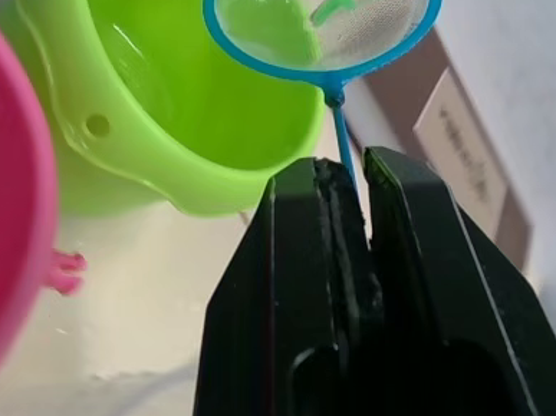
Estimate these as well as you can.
**Which is closer to where the photo was taken from, the spot at pixel (303, 3) or the spot at pixel (444, 273)?**
The spot at pixel (444, 273).

**If you stretched a string from the spot at pixel (135, 71) straight to the spot at pixel (209, 322), how long would it be?**
19.9 centimeters.

**Note to self: check how much farther the spot at pixel (72, 333) is from the camera than the spot at pixel (428, 270).**
15.0 centimeters.

**Using depth, how far is the spot at pixel (444, 273) from the spot at pixel (72, 333)?**
18.1 centimeters.

**Not the pixel distance, the real one: how far is the spot at pixel (282, 223) from the spot at pixel (303, 3)?**
12.4 centimeters.

**Compare the spot at pixel (282, 223) with the spot at pixel (135, 71): which one is closer to the camera?**
The spot at pixel (282, 223).

**What's the z-distance of the spot at pixel (209, 322) from the camera?**
6.5 centimeters.

